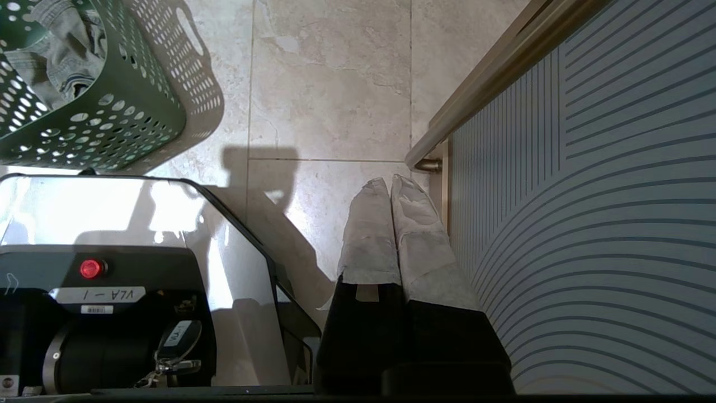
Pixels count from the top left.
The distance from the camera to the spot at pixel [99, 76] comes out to 40.9 cm.
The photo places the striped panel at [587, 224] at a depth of 27.1 cm.
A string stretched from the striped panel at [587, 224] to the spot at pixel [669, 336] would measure 9.1 cm.
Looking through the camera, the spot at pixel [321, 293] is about 71.7 cm away.
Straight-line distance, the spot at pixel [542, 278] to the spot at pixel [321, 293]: 47.0 cm.
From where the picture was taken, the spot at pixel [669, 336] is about 20.1 cm away.
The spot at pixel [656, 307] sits 20.9 cm from the camera.
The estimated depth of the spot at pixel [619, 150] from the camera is 24.0 cm.
